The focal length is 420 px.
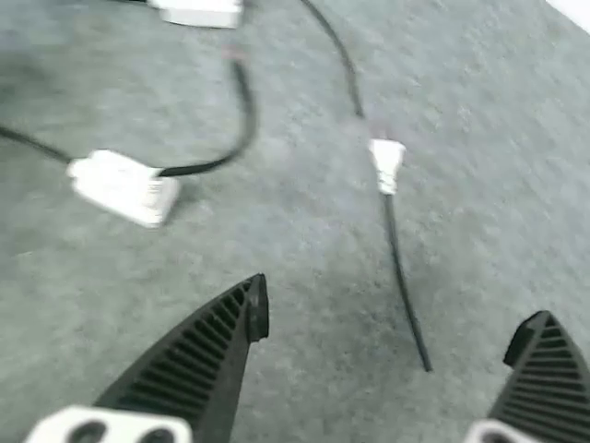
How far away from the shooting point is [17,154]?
0.252m

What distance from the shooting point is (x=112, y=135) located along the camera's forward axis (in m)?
0.275

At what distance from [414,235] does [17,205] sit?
0.261 m

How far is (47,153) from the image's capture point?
25.8cm

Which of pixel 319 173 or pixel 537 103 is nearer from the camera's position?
pixel 319 173

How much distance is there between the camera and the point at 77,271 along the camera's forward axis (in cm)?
24.7

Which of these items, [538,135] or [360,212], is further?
[538,135]

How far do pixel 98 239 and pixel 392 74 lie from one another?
26.1 centimetres

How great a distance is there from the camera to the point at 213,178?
0.918 feet

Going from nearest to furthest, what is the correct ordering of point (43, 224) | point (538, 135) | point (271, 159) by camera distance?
point (43, 224)
point (271, 159)
point (538, 135)

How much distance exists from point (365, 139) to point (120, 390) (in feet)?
0.902

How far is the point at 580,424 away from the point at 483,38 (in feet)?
1.307

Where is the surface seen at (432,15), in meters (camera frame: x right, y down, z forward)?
(0.129, -0.184, 0.383)

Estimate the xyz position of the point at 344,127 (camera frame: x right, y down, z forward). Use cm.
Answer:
(4.1, -6.9, 32.2)

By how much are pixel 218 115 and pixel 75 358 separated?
177 mm

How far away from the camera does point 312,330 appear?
0.901 ft

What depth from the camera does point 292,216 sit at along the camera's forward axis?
0.945 ft

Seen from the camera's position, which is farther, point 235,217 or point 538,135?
point 538,135

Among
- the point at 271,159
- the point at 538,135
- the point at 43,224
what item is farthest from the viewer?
the point at 538,135

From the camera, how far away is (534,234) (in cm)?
34.9

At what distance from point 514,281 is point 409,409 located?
5.28 inches

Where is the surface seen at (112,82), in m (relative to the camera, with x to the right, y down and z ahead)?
(-0.121, -0.091, 0.284)

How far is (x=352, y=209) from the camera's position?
30.2 centimetres
